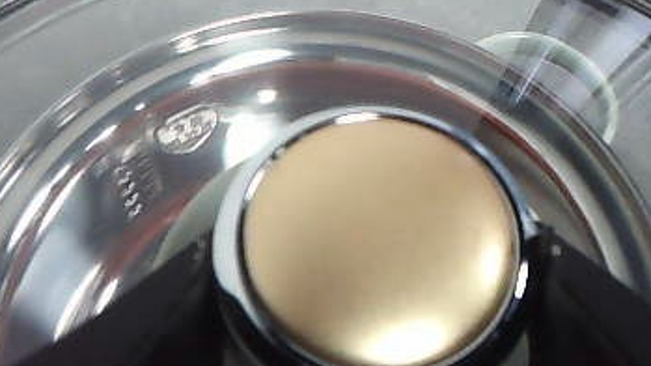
Input: the round knob how wide
Measure in cm.
Output: Around 4 cm
Input: Quick one: depth of the lid seen at (19, 172), in cm?
Output: Around 19 cm
Input: depth from camera for the round knob
Measure in cm.
Output: Around 11 cm
